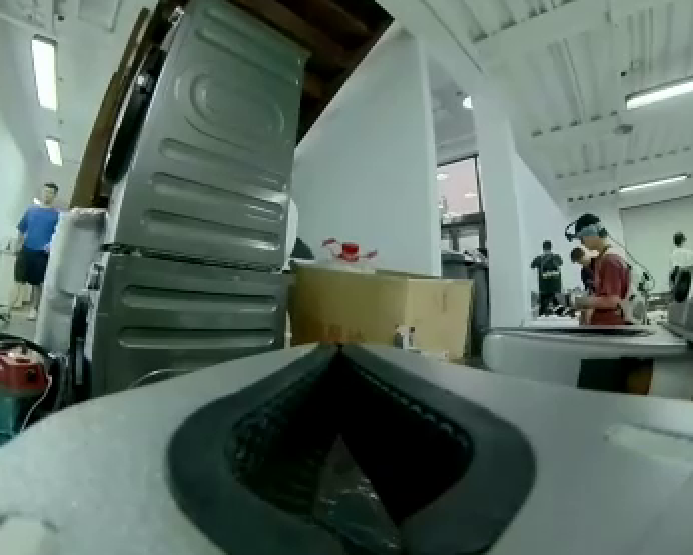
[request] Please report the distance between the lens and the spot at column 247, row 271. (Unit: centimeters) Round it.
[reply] 80cm
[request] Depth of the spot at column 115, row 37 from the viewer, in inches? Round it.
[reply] 51in
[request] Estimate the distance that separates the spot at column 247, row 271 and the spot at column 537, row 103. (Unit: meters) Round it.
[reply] 3.18m
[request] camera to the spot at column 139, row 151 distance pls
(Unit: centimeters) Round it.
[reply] 57cm
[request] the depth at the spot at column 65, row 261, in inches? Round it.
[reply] 42in
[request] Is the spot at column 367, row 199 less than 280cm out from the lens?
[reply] Yes
